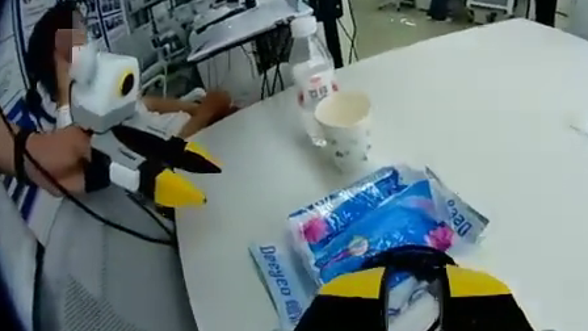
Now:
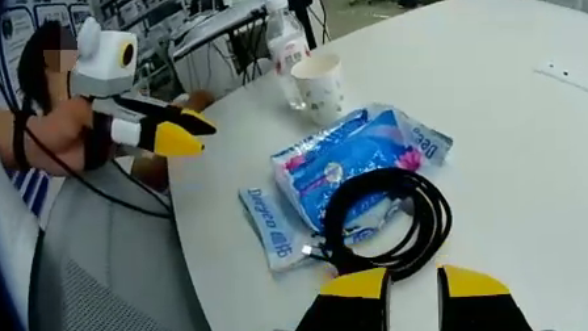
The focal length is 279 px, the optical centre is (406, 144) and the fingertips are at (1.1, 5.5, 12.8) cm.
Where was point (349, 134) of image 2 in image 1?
[378, 204]
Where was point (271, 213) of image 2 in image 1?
[285, 278]
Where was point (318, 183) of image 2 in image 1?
[340, 256]
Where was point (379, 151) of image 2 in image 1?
[409, 224]
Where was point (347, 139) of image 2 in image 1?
[375, 211]
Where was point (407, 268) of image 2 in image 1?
out of view
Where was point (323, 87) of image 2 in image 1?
[350, 137]
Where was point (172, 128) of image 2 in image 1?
[173, 177]
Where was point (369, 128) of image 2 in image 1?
[400, 198]
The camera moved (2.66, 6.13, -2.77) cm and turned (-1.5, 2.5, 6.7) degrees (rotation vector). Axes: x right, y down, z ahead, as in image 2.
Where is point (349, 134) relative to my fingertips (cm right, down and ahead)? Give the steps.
Match in image 1: (378, 204)
Lens distortion: small
Corrected for the turn = (378, 204) rotated by (1.5, -2.5, -6.7) degrees = (373, 200)
Parallax in y = 200 - 134 = 66 px
Pixels from centre = 200 - 144 = 56 px
Depth = (focal length × move down - pixels from centre × move ahead) / parallax = (279 × 6.13 - 56 × (-2.77)) / 66 = (1710.27 - (-155.12)) / 66 = 1865.39 / 66 = 28.3 cm
Right of the camera = (x - centre x) × depth / focal length = (349 - 406) × 28.3 / 279 = -5.8 cm
Down from the camera = (y - centre y) × depth / focal length = (134 - 144) × 28.3 / 279 = -1.0 cm
Offset = (right, down, depth) - fingertips = (-5.8, -1.0, 28.3) - (1.1, 5.5, 12.8) = (-6.9, -6.5, 15.5) cm
Would the fingertips close on that exact spot? no
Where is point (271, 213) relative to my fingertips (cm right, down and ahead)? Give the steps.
Match in image 1: (285, 278)
Lens distortion: too large to triangulate
Estimated depth ≈ 24.3 cm
Right of the camera ≈ -13.2 cm
Down from the camera ≈ 6.7 cm
Offset = (right, down, depth) - fingertips = (-13.2, 6.7, 24.3) - (1.1, 5.5, 12.8) = (-14.3, 1.2, 11.5) cm
Would the fingertips close on that exact spot? no
